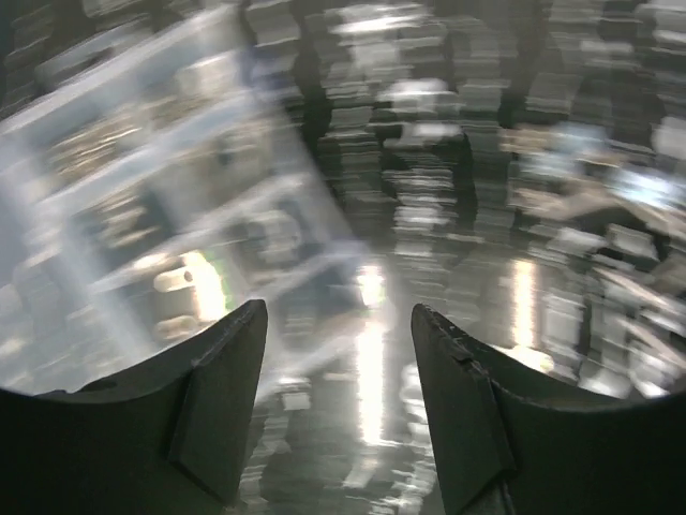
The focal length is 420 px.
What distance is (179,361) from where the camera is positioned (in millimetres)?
89

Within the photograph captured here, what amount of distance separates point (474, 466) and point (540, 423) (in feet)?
0.107

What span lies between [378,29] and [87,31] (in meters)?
0.181

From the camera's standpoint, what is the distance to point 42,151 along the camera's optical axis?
0.255 meters

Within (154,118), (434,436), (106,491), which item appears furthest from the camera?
(154,118)

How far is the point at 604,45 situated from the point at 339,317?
0.845 ft

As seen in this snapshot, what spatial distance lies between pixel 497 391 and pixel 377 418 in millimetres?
226

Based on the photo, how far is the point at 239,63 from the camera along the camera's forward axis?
26.3 cm

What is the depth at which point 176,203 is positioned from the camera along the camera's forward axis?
0.265 metres

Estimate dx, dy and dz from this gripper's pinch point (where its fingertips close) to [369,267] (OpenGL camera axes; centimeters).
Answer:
(1.8, 1.5, -12.8)

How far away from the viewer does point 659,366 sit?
0.979 ft

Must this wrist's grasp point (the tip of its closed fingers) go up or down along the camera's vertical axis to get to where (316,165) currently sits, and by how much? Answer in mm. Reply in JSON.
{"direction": "up", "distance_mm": 81}

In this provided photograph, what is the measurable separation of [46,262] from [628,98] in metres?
0.401

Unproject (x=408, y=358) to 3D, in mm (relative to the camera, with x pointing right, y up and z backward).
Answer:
(44, -66, -283)

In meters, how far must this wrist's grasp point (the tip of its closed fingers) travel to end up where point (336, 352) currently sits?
0.136

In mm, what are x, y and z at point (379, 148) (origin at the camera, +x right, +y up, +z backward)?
(23, 74, -273)

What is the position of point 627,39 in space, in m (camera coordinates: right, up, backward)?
(0.193, 0.152, -0.283)

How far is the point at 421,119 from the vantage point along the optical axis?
0.900 ft

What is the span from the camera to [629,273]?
292 millimetres

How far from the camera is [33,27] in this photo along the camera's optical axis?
0.252 meters

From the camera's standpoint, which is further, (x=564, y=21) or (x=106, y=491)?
(x=564, y=21)

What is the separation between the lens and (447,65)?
0.274m

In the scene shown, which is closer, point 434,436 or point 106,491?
point 106,491

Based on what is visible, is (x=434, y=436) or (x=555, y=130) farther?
(x=555, y=130)

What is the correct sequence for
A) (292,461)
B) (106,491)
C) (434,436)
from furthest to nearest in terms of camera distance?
(292,461)
(434,436)
(106,491)

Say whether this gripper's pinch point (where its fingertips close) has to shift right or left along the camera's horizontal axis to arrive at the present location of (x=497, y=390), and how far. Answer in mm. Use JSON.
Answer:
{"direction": "right", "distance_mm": 30}
